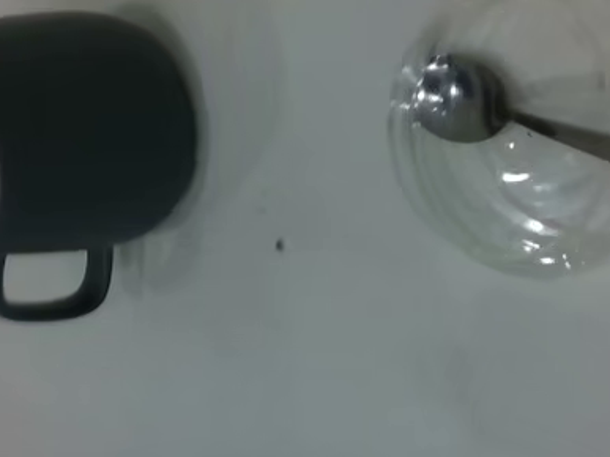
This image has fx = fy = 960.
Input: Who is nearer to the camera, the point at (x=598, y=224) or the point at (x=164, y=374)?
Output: the point at (x=598, y=224)
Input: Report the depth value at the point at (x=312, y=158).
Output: 351 mm
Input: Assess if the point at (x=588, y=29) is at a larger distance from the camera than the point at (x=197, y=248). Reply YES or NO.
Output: NO
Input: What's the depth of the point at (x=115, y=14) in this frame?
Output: 421 mm
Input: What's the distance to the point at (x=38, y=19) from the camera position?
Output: 371 mm
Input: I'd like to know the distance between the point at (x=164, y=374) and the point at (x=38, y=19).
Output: 164 mm
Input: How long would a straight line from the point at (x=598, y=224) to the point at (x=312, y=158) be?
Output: 113 mm
